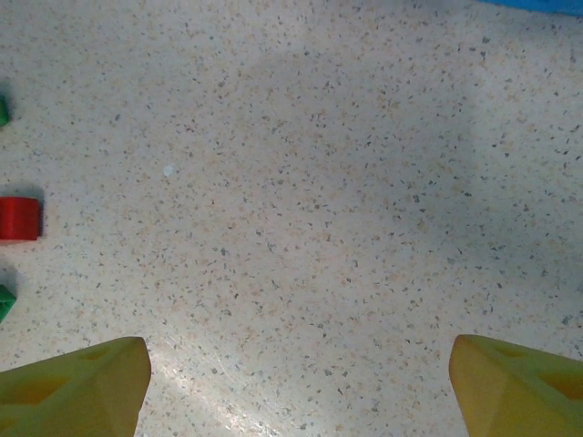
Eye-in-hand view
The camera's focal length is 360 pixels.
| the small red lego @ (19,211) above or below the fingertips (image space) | above |
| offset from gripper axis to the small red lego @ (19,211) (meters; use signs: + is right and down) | -0.20, 0.03 |
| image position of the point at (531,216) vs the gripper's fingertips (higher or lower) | higher |
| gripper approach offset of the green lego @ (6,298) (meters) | 0.14 |
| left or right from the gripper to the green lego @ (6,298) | left |
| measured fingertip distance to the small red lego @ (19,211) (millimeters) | 261 |
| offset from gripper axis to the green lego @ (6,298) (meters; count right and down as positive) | -0.21, 0.09 |
